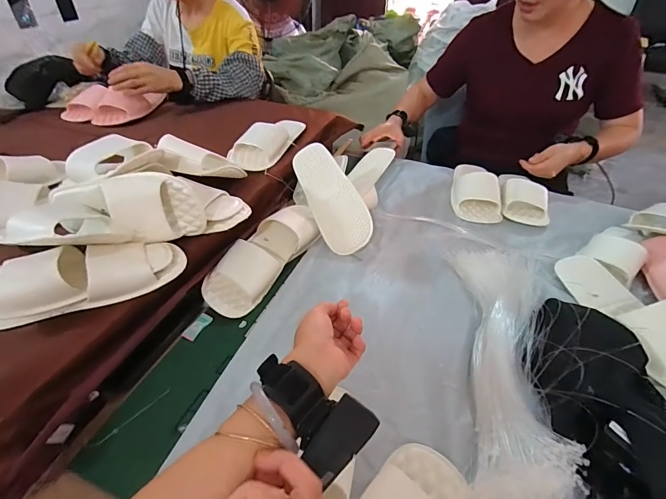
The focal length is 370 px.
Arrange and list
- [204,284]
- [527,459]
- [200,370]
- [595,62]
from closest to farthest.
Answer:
[527,459]
[200,370]
[204,284]
[595,62]

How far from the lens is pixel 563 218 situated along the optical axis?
0.814 m

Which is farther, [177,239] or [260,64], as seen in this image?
[260,64]

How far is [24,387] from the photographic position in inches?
15.13

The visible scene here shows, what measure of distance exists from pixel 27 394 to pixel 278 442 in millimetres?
298

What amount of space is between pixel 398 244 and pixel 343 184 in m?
0.158

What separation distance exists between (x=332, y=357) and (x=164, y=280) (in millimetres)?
273

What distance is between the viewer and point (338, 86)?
1653 millimetres

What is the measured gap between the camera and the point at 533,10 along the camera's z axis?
35.11 inches

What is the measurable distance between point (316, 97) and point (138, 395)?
1.292m

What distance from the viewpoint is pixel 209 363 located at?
0.511 m

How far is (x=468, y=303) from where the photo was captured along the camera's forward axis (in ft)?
1.979

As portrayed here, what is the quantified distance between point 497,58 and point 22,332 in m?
1.165

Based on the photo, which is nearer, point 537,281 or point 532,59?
point 537,281

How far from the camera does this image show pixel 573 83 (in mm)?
933

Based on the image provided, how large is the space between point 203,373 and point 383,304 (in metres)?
0.293

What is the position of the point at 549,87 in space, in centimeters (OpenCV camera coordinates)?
(56.6, -42.3, 95.5)

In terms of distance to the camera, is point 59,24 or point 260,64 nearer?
point 260,64

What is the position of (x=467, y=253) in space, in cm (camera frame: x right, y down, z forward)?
(25.1, 0.7, 68.2)

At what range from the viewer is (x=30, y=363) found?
403 mm

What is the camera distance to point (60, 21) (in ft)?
6.559

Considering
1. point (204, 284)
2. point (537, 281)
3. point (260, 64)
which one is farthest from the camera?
point (260, 64)

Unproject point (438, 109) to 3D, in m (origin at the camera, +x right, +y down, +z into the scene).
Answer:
(0.385, -0.510, 1.332)
